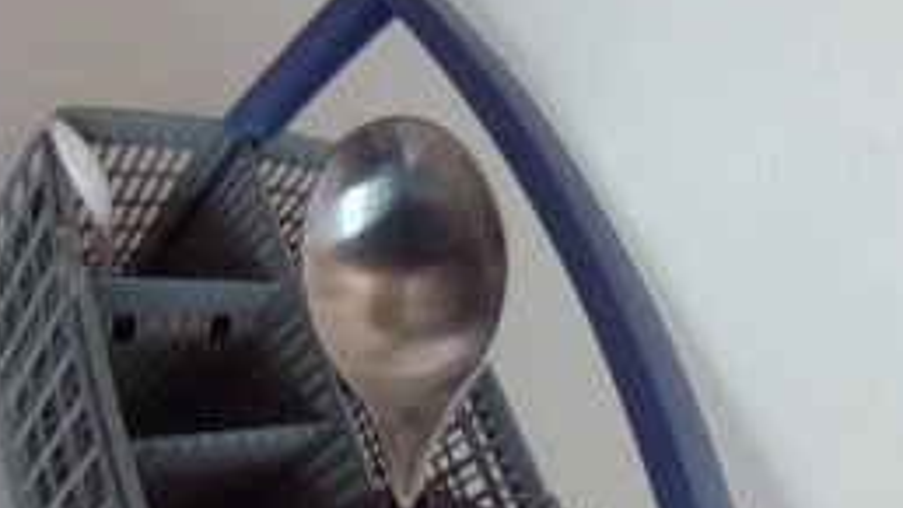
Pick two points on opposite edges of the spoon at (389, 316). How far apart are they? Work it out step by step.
True size ≈ 2.4 cm
Opposite edges: (319, 340), (505, 277)
Size in pixels = √((505 − 319)² + (340 − 277)²) = 196 px
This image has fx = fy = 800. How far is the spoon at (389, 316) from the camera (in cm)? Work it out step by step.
Distance from the camera = focal length × true size / size in pixels = 800 × 2.4 / 196 = 9.8 cm
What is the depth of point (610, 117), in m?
0.767
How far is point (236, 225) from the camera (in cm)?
27.5
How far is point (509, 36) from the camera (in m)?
0.837
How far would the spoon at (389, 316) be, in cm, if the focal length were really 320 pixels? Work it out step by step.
Distance from the camera = focal length × true size / size in pixels = 320 × 2.4 / 196 = 3.9 cm
